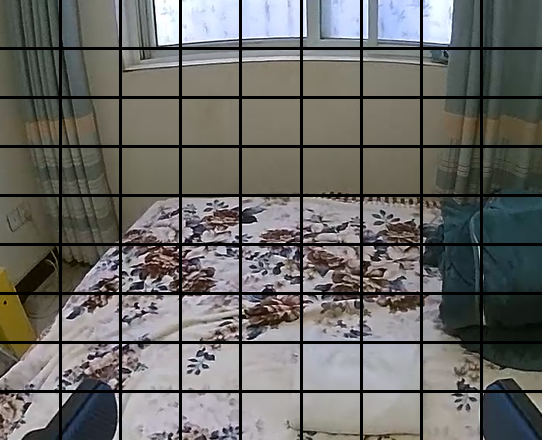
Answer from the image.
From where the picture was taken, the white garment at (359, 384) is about 0.84 metres away.
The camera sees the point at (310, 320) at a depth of 1.03 metres.
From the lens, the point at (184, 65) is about 1.68 metres away.
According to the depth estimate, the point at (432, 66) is 1.46 metres from the camera.
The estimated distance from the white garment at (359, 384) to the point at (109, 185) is 1.59 metres.
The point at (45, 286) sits 2.04 metres from the camera.
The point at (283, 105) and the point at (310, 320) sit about 0.94 metres from each other.
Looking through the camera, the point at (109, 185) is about 2.02 metres away.
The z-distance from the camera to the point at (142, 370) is 0.90 metres.
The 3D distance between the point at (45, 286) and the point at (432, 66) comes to 2.04 metres.
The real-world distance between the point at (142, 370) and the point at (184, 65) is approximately 1.23 metres.
